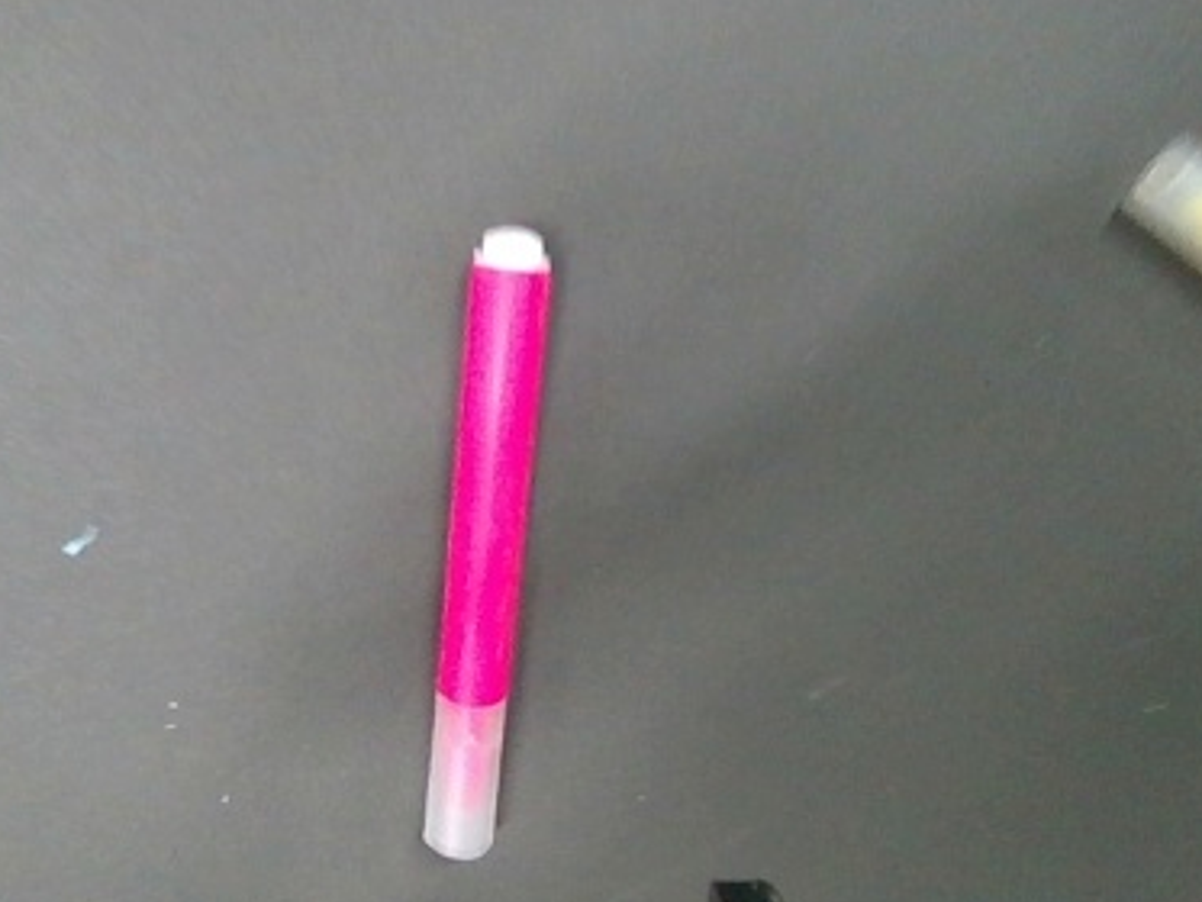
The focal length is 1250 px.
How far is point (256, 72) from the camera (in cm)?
24.8
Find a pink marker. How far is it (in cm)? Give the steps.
Pixel: (510, 272)
Edge pixels: (457, 858), (515, 226)
Span in pixels = √((515 - 457)² + (858 - 226)²) = 635 px
True span ≈ 13.9 cm
Depth = focal length × true span / span in pixels = 1250 × 13.9 / 635 = 27.4 cm
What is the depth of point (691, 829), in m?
0.290
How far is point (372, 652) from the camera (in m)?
0.276
